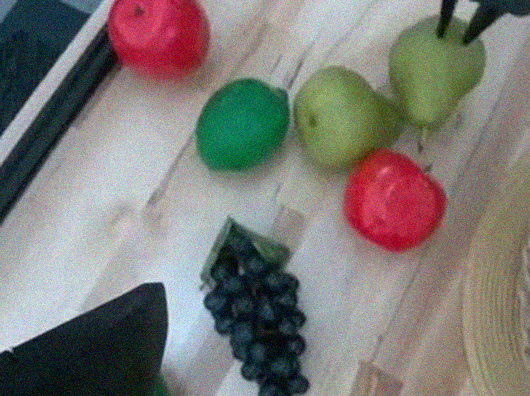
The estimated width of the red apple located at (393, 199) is 79 millimetres.
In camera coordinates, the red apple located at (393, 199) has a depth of 407 millimetres.
